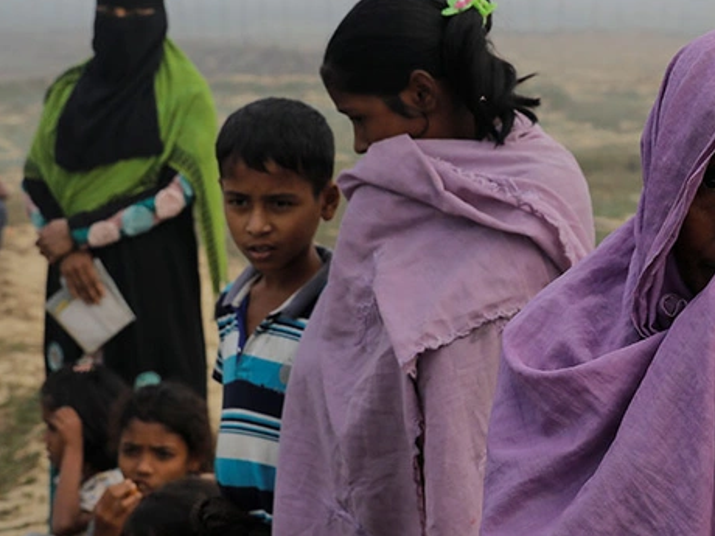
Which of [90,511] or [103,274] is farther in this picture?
[103,274]

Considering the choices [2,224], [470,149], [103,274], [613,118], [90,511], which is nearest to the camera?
[470,149]

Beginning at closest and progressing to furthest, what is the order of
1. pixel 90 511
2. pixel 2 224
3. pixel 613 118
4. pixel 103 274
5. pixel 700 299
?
pixel 700 299
pixel 90 511
pixel 103 274
pixel 2 224
pixel 613 118

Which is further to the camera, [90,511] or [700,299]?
[90,511]

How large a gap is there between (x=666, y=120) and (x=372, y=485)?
101cm

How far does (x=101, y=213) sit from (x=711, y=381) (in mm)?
3343

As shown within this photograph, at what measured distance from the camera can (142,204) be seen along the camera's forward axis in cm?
446

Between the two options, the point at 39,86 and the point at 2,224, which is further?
the point at 39,86

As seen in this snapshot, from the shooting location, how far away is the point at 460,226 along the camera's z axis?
2359mm

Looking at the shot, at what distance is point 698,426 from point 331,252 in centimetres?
147

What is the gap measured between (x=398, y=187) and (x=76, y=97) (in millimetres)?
2522

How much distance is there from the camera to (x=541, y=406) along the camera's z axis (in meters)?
1.60

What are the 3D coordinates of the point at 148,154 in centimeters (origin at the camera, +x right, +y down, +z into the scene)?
(-70, -38, 451)

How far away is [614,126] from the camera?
1755 centimetres

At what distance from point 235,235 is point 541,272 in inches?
28.7

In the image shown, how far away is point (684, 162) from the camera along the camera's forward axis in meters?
1.48

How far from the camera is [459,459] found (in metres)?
2.21

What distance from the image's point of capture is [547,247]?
2335 millimetres

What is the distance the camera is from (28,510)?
207 inches

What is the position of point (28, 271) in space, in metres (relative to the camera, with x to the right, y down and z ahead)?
(-2.21, 0.02, 9.17)

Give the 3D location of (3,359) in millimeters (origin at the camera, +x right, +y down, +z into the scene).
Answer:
(-1890, 493, 7282)

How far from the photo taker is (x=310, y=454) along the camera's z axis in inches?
97.0

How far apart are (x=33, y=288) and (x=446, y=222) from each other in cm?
678
